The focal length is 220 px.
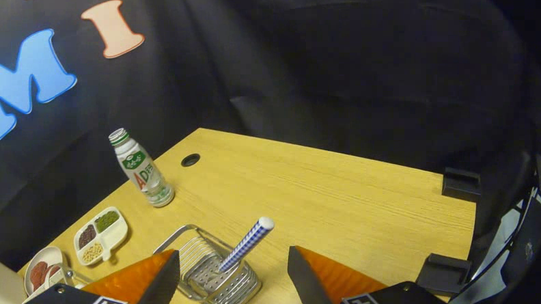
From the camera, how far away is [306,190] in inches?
14.66

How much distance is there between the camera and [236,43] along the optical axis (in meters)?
0.760

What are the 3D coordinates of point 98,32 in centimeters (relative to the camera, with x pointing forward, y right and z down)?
(50.4, -57.5, -51.4)

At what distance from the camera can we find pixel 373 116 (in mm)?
692

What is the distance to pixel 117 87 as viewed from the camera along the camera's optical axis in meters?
0.607

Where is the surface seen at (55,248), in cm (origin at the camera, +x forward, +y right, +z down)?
(29.3, -50.2, 26.1)

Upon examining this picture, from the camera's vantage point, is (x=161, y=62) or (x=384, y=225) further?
(x=161, y=62)

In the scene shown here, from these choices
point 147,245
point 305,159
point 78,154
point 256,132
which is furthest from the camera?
point 256,132

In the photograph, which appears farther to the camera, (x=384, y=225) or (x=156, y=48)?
(x=156, y=48)

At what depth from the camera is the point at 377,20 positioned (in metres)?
0.473

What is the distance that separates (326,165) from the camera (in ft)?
1.362

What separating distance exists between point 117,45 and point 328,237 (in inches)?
35.34

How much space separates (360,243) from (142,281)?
26.0 cm

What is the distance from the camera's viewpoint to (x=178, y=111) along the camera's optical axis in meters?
0.810

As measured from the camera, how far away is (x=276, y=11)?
627 millimetres

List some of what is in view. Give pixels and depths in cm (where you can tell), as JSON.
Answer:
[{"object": "white divided dish", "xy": [101, 235], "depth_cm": 33.4}, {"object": "wire basket", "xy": [219, 283]}, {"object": "wooden table", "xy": [352, 204], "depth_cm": 31.7}, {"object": "small plastic bottle", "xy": [141, 169], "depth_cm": 35.0}, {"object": "spoon", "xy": [246, 244]}, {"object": "round white plate", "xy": [44, 269]}]

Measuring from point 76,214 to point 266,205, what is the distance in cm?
63.4

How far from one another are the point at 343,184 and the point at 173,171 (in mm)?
401
